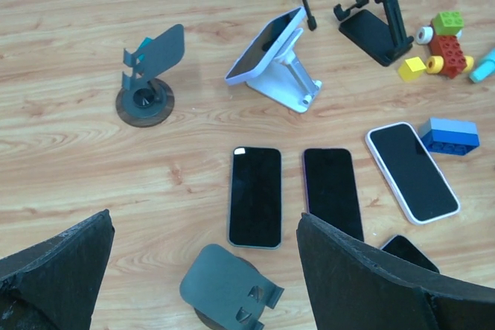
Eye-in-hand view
**Question:** in the picture, is the yellow block at (413,66) down or up relative to the phone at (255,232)?
**Answer:** up

**Question:** Relative to the photo, should the phone be pushed down or up so it arrives at the black stand at (378,37)?
**Answer:** up

**Question:** Is the width of the phone greater than 5.2 cm?
**Answer:** yes

**Question:** Which horizontal direction in the frame leads the phone to the yellow block at (413,66)?
**Answer:** right

